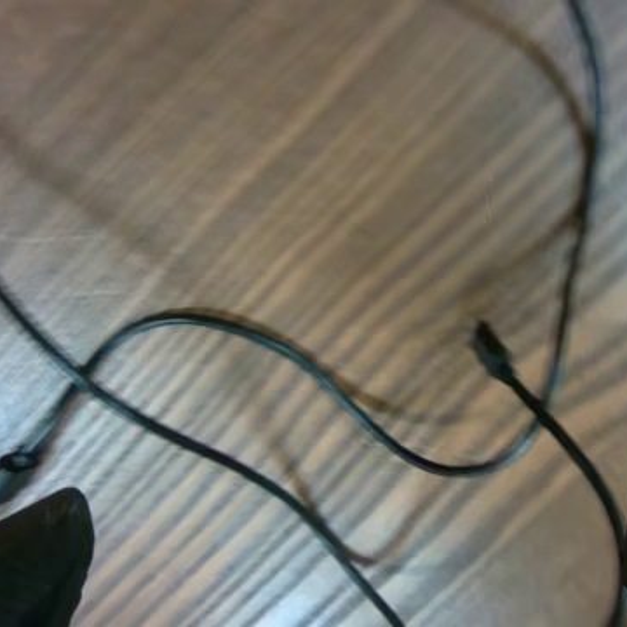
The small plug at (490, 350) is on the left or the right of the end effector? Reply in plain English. It's right for the small plug at (490, 350).
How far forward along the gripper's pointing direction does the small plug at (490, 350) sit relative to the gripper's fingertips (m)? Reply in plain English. The small plug at (490, 350) is 0.090 m ahead.
